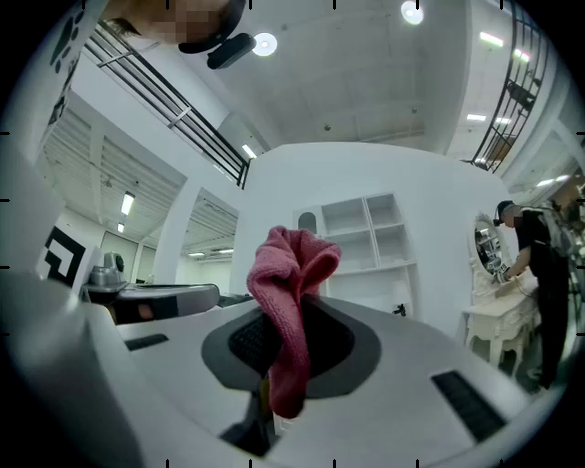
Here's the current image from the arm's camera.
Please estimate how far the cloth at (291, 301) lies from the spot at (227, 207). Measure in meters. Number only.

2.58

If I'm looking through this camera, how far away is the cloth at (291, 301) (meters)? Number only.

0.08

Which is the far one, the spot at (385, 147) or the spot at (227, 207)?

spot at (227, 207)

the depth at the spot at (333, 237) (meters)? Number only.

1.22

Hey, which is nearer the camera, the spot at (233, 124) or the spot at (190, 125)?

spot at (190, 125)

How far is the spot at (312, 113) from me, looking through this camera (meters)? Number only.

3.70

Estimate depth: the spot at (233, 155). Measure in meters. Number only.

3.01

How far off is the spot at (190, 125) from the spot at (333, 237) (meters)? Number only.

3.61

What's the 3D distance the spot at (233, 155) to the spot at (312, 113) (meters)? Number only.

2.94

